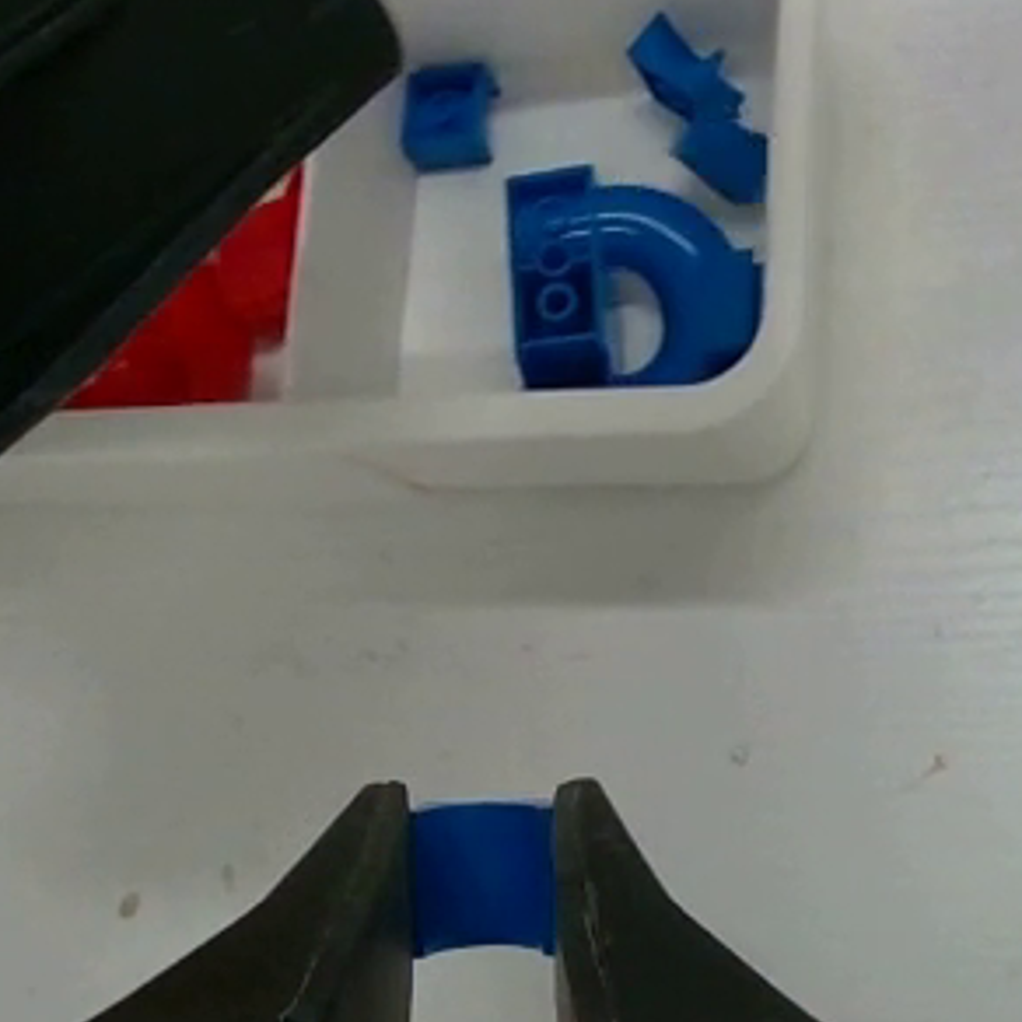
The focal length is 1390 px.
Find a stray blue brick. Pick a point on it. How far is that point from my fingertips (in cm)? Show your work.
Where the fingertips would meet: at (487, 812), depth ≈ 14.9 cm
Stray blue brick: at (446, 96), depth ≈ 26.2 cm
Ahead = object depth - fingertip depth = 26.2 - 14.9 = 11.3 cm
Right of the fingertips ≈ -1.2 cm
Down from the fingertips ≈ -12.1 cm
Distance = √(ahead² + right² + down²) = √(11.3² + (-1.2)² + (-12.1)²) = 16.6 cm
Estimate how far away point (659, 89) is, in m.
0.242
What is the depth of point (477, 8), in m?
0.245
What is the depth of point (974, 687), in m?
0.223
